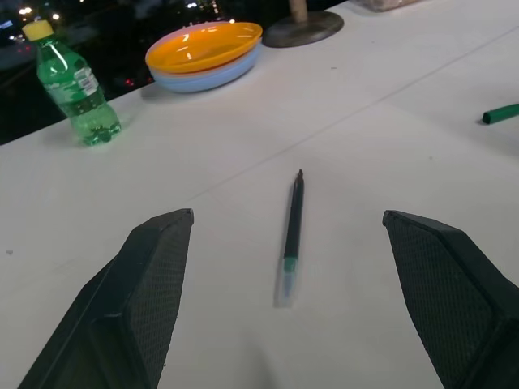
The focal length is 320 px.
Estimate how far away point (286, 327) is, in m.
0.186
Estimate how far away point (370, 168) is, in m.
0.275
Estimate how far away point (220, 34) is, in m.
0.560
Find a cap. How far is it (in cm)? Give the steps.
Position in the image: (36, 30)
Edge pixels: (25, 34), (50, 26)
Apparent size = sqrt((50 - 25)^2 + (34 - 26)^2) = 26 px
Real size: about 2.9 cm
Distance = focal length * real size / apparent size = 320 * 2.9 / 26 = 35.7 cm
